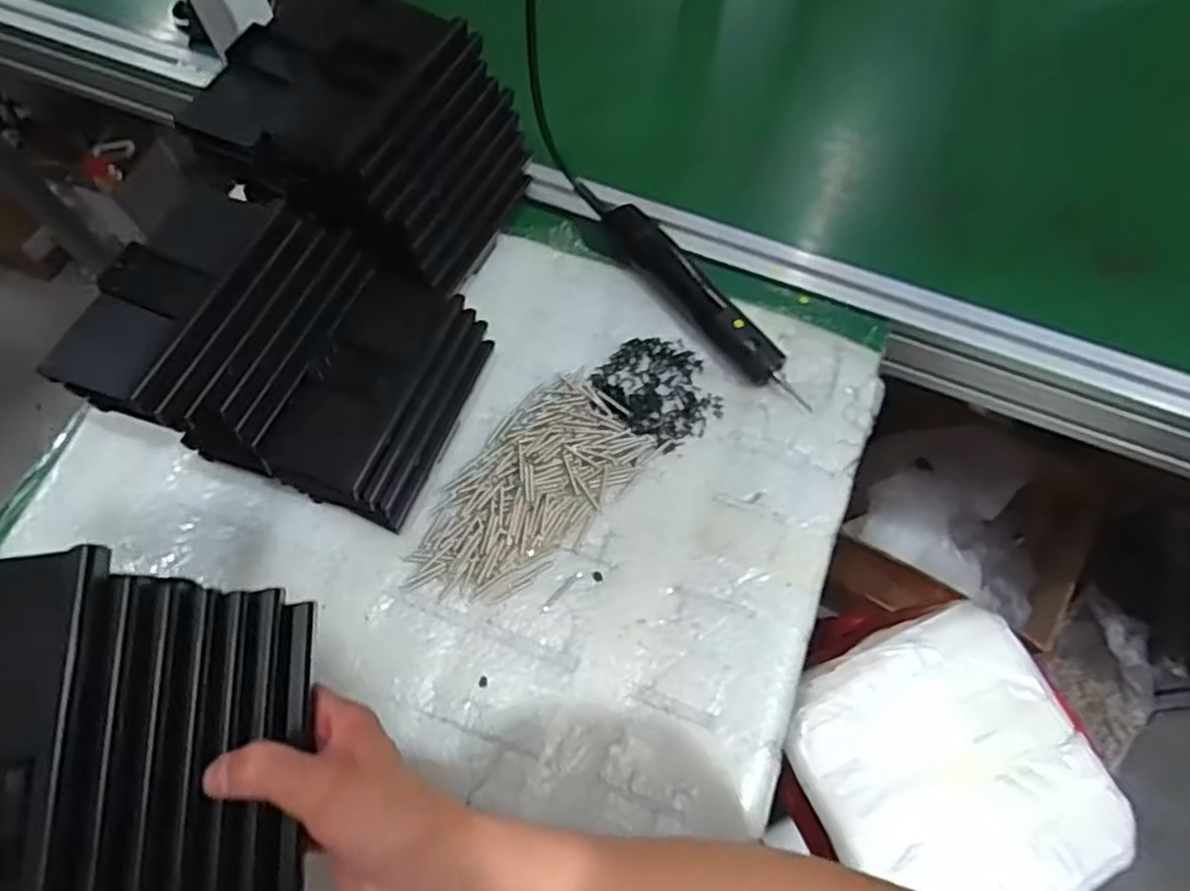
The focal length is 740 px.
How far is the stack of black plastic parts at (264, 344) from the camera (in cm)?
54.1
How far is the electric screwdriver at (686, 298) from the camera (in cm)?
61.9
